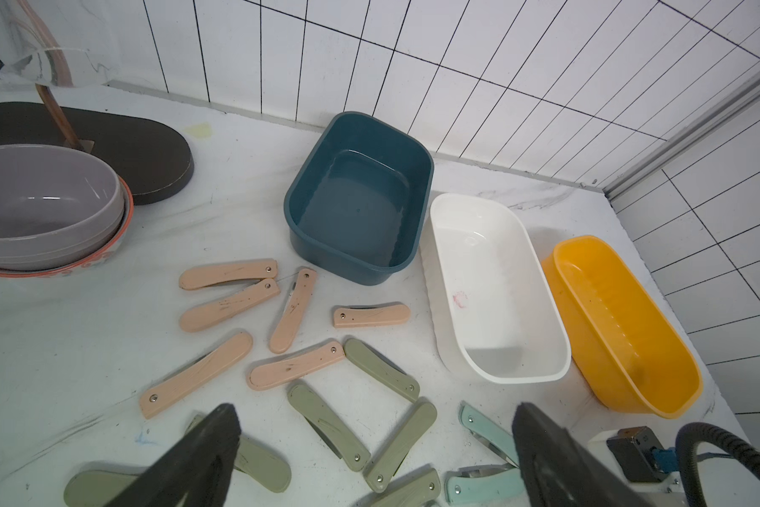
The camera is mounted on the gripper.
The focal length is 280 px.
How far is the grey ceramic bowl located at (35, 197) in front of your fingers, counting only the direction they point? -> 190 mm
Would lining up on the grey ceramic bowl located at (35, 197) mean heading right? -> Nope
